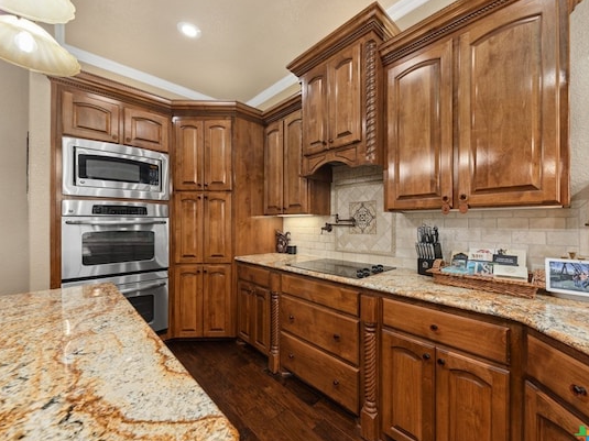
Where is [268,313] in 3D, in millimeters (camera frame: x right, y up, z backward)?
(-222, -839, -2411)

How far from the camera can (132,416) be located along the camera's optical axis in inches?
20.1

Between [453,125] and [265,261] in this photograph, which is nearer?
[453,125]

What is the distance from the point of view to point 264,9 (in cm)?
225

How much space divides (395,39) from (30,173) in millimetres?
2941

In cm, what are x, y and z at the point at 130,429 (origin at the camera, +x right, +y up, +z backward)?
(-27, -36, -48)

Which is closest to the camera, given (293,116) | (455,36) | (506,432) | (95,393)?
(95,393)

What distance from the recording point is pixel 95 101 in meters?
2.60

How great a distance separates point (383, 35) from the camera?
1.84 meters

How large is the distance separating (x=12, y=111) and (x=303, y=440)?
3244 millimetres

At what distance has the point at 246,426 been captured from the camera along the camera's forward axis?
5.71 ft

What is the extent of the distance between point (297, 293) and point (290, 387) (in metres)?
0.76

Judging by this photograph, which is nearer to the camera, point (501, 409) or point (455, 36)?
point (501, 409)

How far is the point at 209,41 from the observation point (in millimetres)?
2697

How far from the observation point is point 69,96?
8.20 ft

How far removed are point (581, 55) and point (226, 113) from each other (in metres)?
2.79

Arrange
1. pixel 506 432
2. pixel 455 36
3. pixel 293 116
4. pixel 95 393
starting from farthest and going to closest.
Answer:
pixel 293 116 → pixel 455 36 → pixel 506 432 → pixel 95 393

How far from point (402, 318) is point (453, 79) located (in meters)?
1.38

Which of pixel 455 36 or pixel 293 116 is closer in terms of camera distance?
pixel 455 36

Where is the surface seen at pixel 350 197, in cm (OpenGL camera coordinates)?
(54, 21, -248)

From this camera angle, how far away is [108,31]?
264 centimetres

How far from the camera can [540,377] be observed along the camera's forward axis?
93 cm

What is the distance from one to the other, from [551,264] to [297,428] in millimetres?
1725
